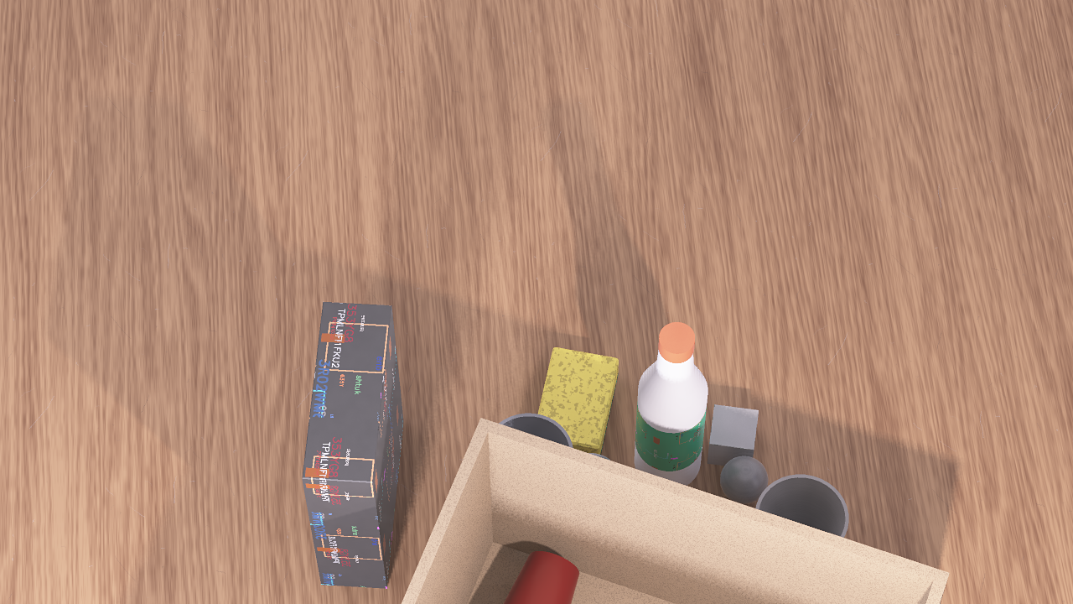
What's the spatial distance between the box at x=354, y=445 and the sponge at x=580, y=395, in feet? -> 1.0
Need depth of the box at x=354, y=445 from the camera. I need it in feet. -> 7.6
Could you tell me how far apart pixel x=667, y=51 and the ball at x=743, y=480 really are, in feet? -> 1.6
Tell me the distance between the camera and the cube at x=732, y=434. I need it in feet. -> 8.2
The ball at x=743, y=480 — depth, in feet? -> 8.2
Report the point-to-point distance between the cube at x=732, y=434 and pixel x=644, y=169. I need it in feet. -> 1.0
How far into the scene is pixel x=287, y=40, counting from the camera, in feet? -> 9.1
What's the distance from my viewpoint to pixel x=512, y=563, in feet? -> 8.2
